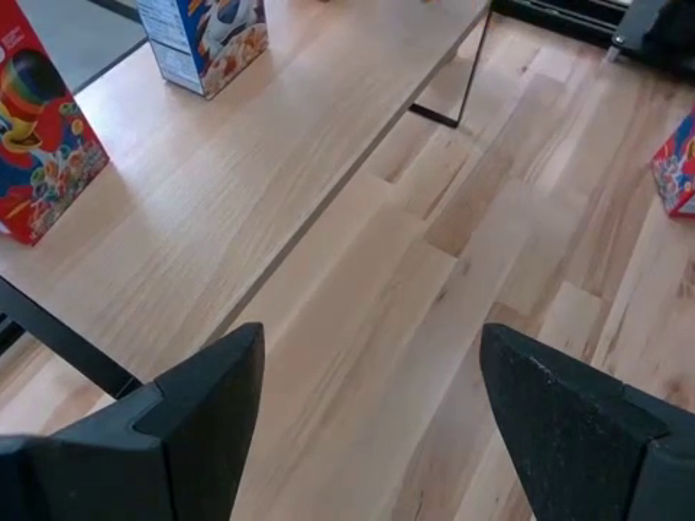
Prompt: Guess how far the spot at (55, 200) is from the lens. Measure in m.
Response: ~0.258 m

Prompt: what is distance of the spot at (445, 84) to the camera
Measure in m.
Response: ~0.551 m

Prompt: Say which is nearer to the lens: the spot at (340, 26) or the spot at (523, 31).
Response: the spot at (340, 26)

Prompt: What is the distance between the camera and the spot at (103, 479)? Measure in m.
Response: ~0.045 m

